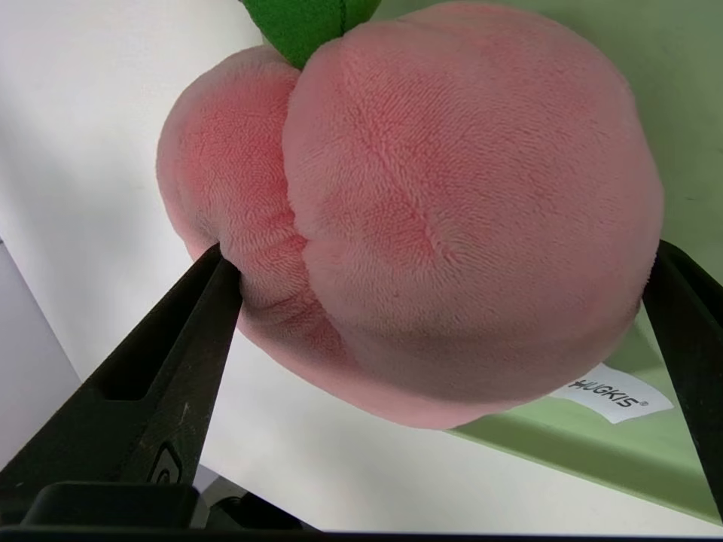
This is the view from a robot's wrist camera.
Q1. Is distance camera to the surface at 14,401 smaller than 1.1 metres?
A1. Yes

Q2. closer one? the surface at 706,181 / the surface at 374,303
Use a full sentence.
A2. Comparing the surface at 706,181 and the surface at 374,303, the smaller distance from the camera belongs to the surface at 374,303.

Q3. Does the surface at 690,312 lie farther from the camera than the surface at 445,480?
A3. No

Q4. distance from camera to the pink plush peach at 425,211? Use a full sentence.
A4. The camera sees the pink plush peach at 425,211 at a depth of 0.071 metres.

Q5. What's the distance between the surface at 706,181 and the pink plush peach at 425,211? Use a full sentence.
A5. From the surface at 706,181 to the pink plush peach at 425,211 it is 0.090 metres.

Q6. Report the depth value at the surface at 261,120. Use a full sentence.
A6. The surface at 261,120 sits 0.091 metres from the camera.

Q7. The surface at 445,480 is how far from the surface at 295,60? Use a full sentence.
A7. Taking depth into account, the surface at 295,60 and the surface at 445,480 are 0.214 metres apart.

